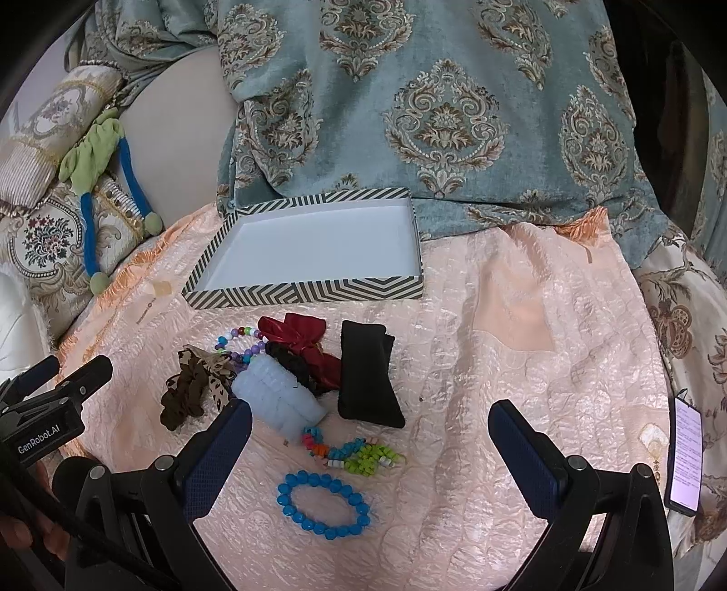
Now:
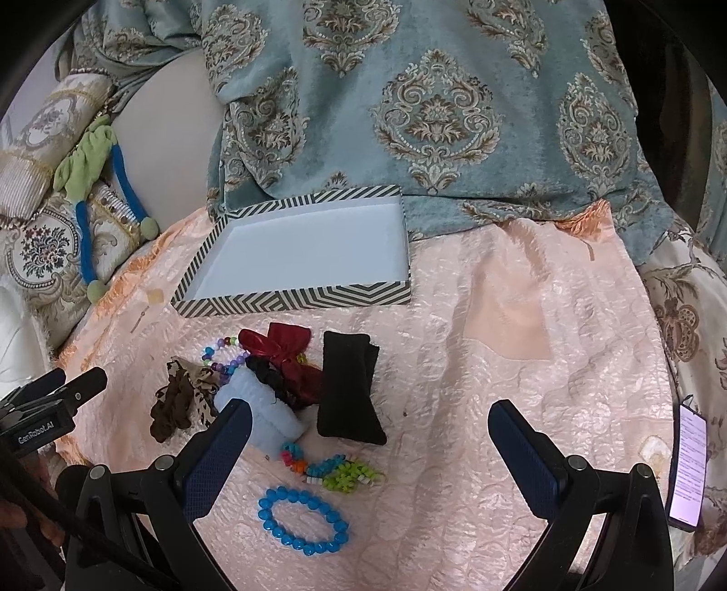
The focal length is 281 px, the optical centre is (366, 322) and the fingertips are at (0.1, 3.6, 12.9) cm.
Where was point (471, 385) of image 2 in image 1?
[483, 372]
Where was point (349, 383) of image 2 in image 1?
[367, 369]
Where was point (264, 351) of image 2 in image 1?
[283, 338]
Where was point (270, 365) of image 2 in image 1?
[289, 352]
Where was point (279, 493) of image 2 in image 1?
[299, 477]
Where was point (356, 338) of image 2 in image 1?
[373, 327]
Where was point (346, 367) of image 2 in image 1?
[364, 354]
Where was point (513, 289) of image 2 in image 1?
[517, 288]
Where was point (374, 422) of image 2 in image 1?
[394, 405]
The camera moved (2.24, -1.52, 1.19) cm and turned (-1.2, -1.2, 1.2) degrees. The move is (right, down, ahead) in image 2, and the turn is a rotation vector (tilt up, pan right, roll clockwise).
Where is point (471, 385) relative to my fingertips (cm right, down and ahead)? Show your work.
Match in image 1: (483, 372)
Lens distortion: small
Corrected for the turn = (483, 372) rotated by (1.2, 1.2, -1.2) degrees = (491, 364)
Shift in y = 364 - 385 = -21 px
Pixels from centre = 364 - 322 = 42 px
Depth = (focal length · move down - pixels from centre · move ahead) / shift = (281 · (-1.52) - 42 · 1.19) / (-21) = (-427.12 - 49.98) / (-21) = -477.1 / (-21) = 22.7 cm
Right of the camera ≈ 9.2 cm
Down from the camera ≈ 5.4 cm
From the fingertips = (right, down, depth) - fingertips = (9.2, 5.4, 22.7) - (0.1, 3.6, 12.9) = (9.1, 1.8, 9.8) cm
If I closed now, would that point be between the fingertips? no
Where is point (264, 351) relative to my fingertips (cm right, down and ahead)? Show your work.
Match in image 1: (283, 338)
Lens distortion: too large to triangulate
Depth by eye ≈ 24.4 cm
Right of the camera ≈ -9.3 cm
Down from the camera ≈ 2.6 cm
From the fingertips = (right, down, depth) - fingertips = (-9.3, 2.6, 24.4) - (0.1, 3.6, 12.9) = (-9.4, -1.0, 11.5) cm
If I closed now, would that point be between the fingertips? no
